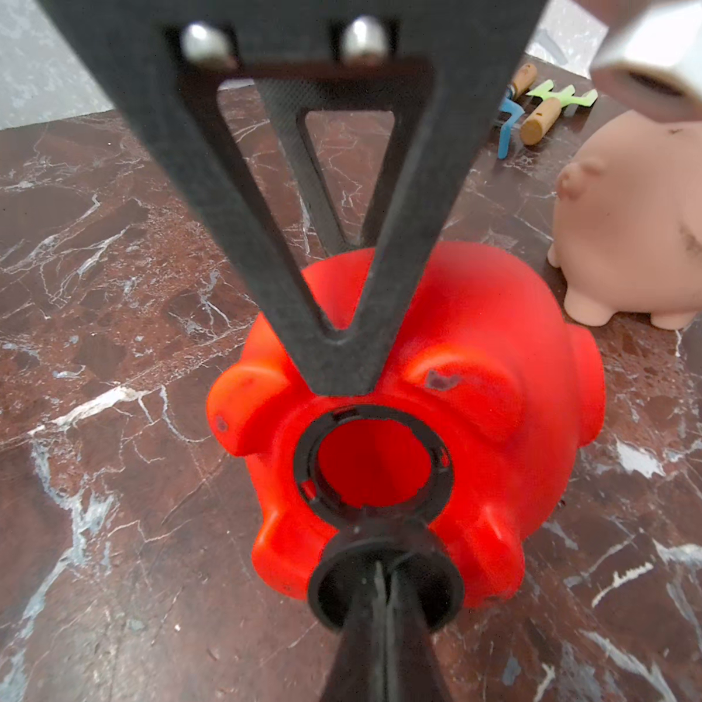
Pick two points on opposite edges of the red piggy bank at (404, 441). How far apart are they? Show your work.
True span ~ 10.7 cm
Opposite edges: (255, 488), (603, 380)
Apparent span = sqrt((603 - 255)**2 + (488 - 380)**2) = 364 px
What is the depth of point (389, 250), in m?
0.07
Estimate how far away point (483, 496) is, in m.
0.10
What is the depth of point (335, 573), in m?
0.09
